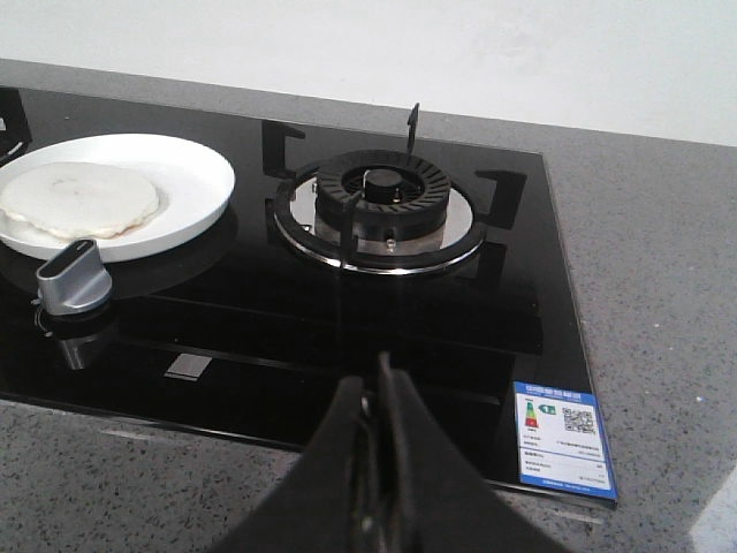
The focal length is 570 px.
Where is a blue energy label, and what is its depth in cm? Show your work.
Pixel: (561, 438)
Opposite edges: (517, 445), (604, 439)
Size in the image = √((604 − 517)² + (445 − 439)²) = 87 px
Actual size ≈ 4.8 cm
Distance from the camera = focal length × actual size / size in the image = 570 × 4.8 / 87 = 31.4 cm
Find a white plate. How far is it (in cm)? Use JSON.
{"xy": [198, 173], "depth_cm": 49.5}
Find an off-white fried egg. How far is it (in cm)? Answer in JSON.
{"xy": [80, 199], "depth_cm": 42.2}
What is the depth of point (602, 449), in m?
0.299
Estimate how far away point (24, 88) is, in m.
0.664
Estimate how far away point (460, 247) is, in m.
0.435
